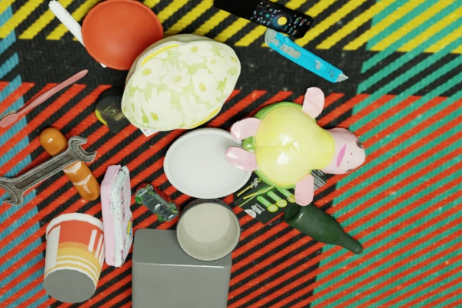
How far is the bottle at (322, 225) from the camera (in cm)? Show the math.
Edges: (288, 206), (363, 250)
Actual size across the view ≈ 15.9 cm
Size in pixels = √((363 − 288)² + (250 − 206)²) = 87 px
Focal length ≈ 710 px
Depth = focal length × actual size ÷ size in pixels = 710 × 15.9 ÷ 87 = 129.8 cm
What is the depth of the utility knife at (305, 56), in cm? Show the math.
Edges: (264, 33), (343, 80)
Actual size across the view ≈ 14.2 cm
Size in pixels = √((343 − 264)² + (80 − 33)²) = 92 px
Depth = focal length × actual size ÷ size in pixels = 710 × 14.2 ÷ 92 = 109.6 cm
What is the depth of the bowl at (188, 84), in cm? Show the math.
Edges: (125, 82), (236, 82)
Actual size across the view ≈ 16.9 cm
Size in pixels = 236 − 125 = 111 px
Depth = focal length × actual size ÷ size in pixels = 710 × 16.9 ÷ 111 = 108.1 cm
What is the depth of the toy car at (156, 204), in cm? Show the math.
Edges: (137, 188), (174, 218)
Actual size across the view ≈ 8.5 cm
Size in pixels = √((174 − 137)² + (218 − 188)²) = 48 px
Depth = focal length × actual size ÷ size in pixels = 710 × 8.5 ÷ 48 = 125.7 cm
